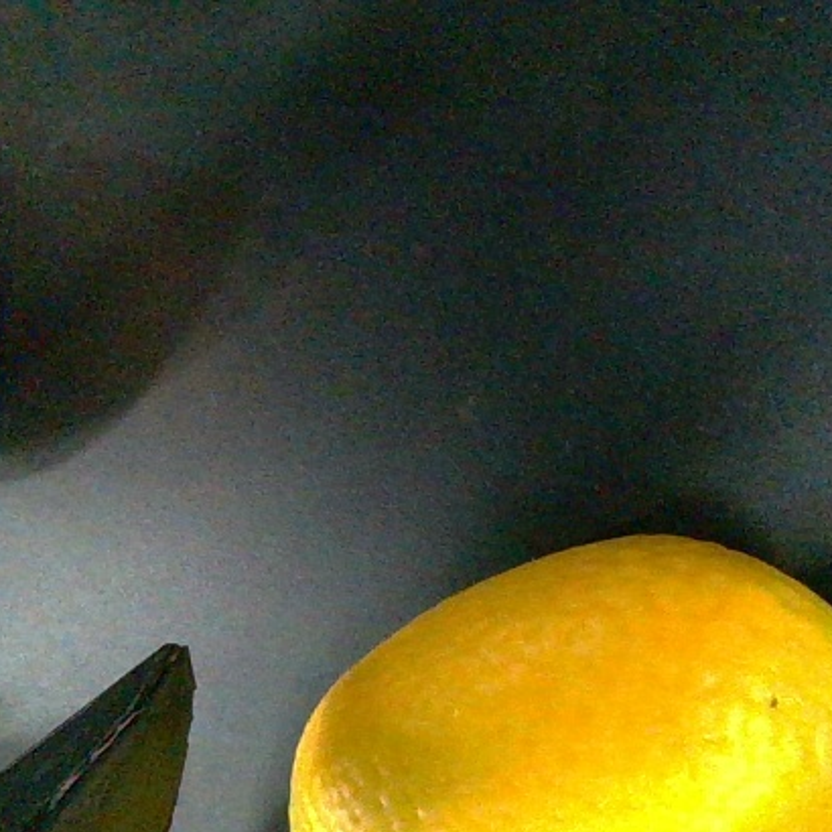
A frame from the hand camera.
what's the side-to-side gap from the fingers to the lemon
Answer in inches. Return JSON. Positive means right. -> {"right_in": 0.3}
